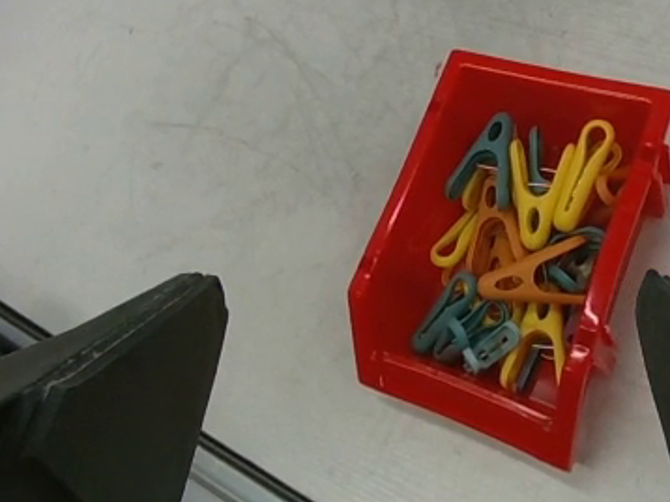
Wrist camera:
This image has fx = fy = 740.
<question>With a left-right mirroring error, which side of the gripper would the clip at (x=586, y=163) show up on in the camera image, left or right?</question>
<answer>Left</answer>
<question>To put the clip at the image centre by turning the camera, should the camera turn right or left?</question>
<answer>Right</answer>
